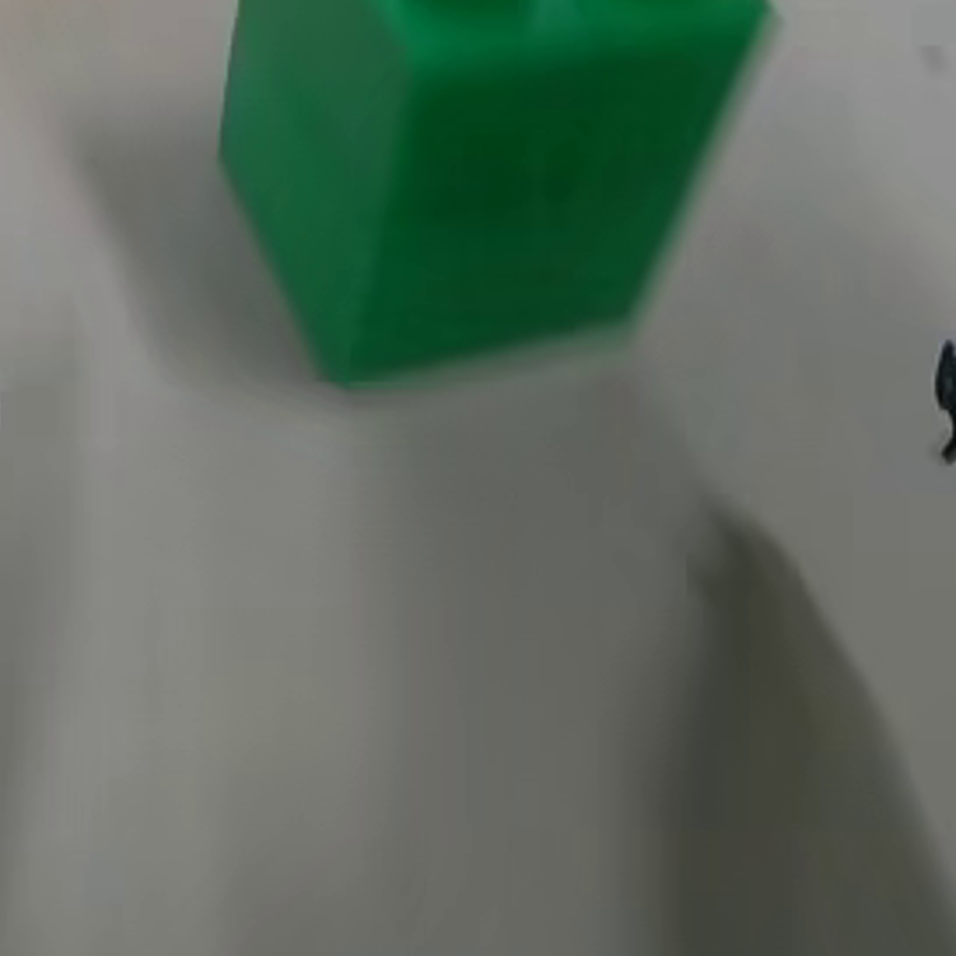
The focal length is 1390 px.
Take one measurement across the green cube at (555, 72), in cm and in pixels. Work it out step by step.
Real size ~ 4.6 cm
Endpoints: (229, 91), (746, 62)
Size in pixels = sqrt((746 - 229)**2 + (91 - 62)**2) = 518 px
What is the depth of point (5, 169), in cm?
13.4
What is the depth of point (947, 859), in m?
0.100
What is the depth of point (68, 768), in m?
0.096
